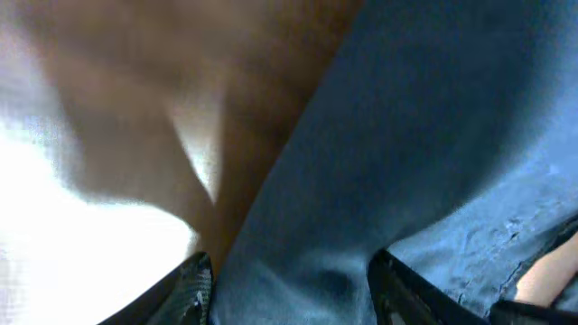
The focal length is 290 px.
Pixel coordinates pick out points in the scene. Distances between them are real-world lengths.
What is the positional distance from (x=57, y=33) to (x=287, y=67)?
0.185 feet

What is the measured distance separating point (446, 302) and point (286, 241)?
0.05m

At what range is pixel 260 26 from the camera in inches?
3.17

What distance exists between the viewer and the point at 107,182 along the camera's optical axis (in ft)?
0.28

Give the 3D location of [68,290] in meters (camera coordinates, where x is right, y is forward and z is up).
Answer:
(-0.074, 0.096, -0.042)

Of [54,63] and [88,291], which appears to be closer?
[54,63]

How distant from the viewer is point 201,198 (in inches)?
3.91

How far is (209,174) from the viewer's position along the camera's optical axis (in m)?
0.10

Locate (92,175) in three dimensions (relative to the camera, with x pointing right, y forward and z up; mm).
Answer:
(-56, 82, -4)

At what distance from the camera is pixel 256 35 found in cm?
8.1

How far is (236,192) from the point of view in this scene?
104 mm

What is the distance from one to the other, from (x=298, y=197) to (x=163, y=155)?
0.146 feet

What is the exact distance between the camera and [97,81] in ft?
0.24

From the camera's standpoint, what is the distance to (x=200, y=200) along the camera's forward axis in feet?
0.33

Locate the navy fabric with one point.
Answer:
(433, 135)

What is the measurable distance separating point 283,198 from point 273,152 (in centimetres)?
1.6

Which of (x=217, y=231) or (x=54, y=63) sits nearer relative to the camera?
(x=54, y=63)
